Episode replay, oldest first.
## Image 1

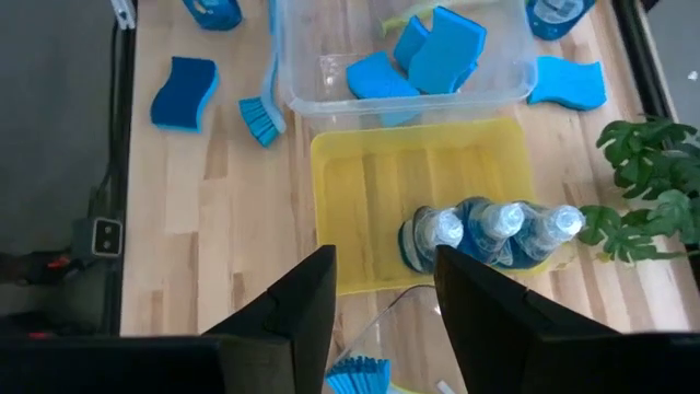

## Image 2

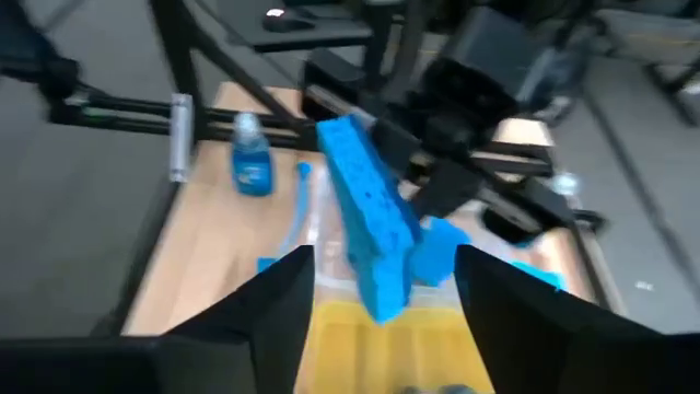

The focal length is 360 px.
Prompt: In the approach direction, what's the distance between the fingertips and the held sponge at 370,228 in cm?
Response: 0.9

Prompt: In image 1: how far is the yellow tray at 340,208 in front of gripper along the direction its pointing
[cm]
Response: 33.4

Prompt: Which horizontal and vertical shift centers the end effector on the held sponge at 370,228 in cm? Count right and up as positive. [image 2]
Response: -0.6, 0.5

